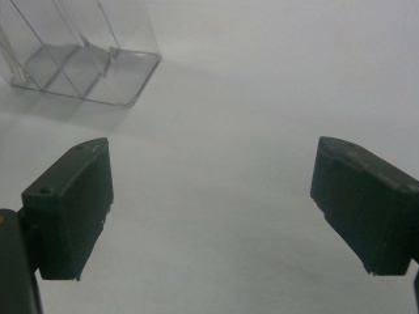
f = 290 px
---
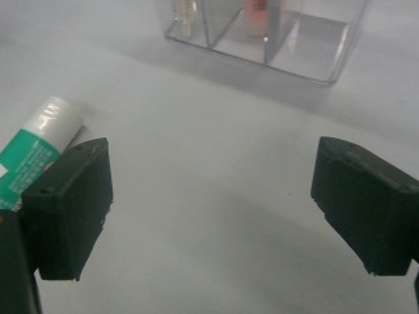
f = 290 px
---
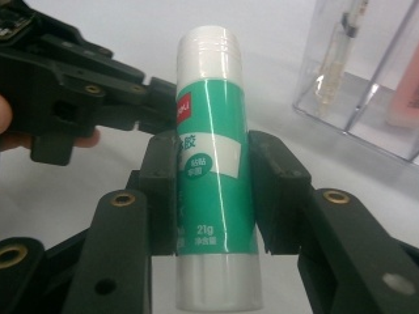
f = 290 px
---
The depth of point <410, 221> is 16.8 cm.
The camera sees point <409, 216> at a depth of 17.0 cm.
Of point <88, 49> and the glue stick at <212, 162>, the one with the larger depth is point <88, 49>.
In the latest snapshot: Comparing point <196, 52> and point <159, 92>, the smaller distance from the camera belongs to point <196, 52>.
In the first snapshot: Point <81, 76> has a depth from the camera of 18.7 cm.
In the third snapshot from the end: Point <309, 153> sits 16.6 cm from the camera.
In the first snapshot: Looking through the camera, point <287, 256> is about 13.7 cm away.
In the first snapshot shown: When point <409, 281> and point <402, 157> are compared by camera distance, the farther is point <402, 157>.
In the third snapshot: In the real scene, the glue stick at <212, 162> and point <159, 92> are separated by 5.8 cm, point to point.
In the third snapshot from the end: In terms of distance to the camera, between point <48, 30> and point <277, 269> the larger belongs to point <48, 30>.
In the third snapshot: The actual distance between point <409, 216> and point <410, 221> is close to 0.3 cm.
